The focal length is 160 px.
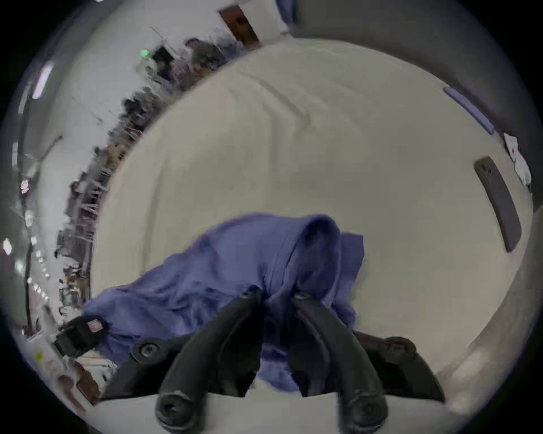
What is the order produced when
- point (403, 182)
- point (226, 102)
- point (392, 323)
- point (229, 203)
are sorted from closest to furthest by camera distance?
point (392, 323)
point (403, 182)
point (229, 203)
point (226, 102)

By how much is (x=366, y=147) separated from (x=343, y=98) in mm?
140

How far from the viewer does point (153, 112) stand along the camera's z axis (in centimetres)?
300.0

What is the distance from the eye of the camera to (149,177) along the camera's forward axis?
43.9 cm

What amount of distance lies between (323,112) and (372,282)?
27.8 centimetres

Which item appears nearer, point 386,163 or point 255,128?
point 386,163

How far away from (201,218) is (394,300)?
300mm

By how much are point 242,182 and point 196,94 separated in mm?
796

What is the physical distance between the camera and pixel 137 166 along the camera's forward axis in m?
0.583

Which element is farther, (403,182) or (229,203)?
(229,203)

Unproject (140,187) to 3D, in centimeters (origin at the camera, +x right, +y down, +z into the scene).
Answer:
(-47.0, -10.6, 44.8)

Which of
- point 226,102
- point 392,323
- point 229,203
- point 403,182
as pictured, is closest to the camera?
point 392,323

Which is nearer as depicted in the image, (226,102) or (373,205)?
(373,205)

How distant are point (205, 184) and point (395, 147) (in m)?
0.327

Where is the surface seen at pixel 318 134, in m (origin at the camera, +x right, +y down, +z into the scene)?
(0.075, -0.131, 0.227)

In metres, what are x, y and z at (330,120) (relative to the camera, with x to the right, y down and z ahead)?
(0.100, -0.164, 0.229)

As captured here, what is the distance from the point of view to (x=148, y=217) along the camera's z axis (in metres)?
0.347

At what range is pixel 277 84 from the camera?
1.109 ft

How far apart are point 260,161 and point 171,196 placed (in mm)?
230

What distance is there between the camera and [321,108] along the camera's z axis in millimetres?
245

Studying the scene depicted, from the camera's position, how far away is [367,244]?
0.155m

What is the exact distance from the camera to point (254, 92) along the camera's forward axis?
14.20 inches

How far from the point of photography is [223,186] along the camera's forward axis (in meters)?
0.264
